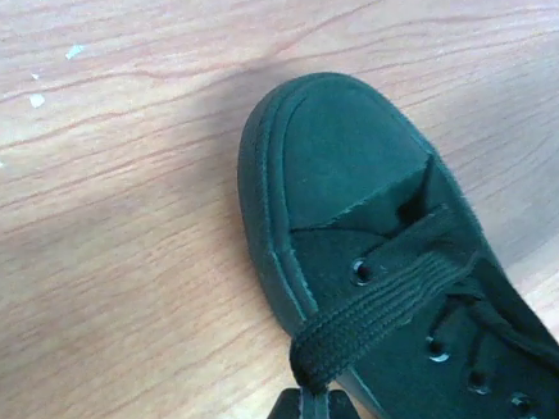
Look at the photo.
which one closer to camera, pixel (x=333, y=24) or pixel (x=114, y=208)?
Pixel (x=114, y=208).

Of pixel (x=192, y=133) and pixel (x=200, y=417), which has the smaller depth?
Pixel (x=200, y=417).

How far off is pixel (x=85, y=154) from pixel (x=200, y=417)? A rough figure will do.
10 cm.

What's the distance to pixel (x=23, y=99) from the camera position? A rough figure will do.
18 cm.

